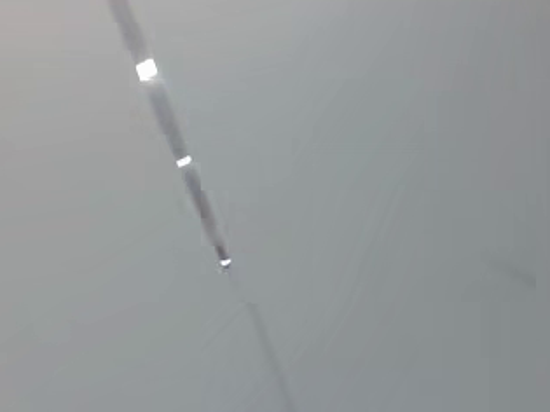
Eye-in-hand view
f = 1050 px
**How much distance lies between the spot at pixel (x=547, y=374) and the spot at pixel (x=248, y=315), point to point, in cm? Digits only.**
26.5

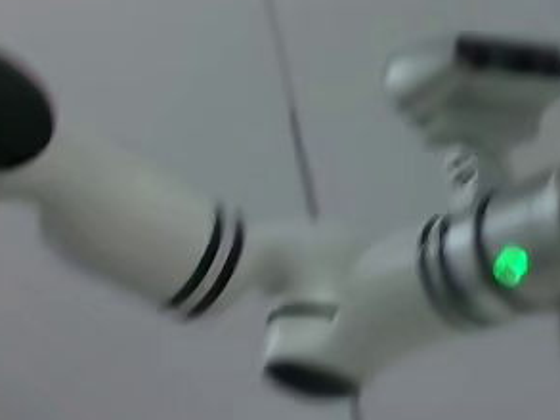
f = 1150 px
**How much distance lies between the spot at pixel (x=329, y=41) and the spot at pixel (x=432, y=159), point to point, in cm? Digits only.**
12.4

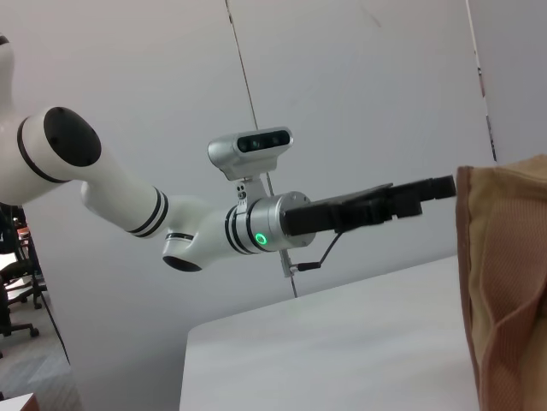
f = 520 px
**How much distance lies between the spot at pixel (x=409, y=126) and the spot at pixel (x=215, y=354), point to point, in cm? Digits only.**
49.9

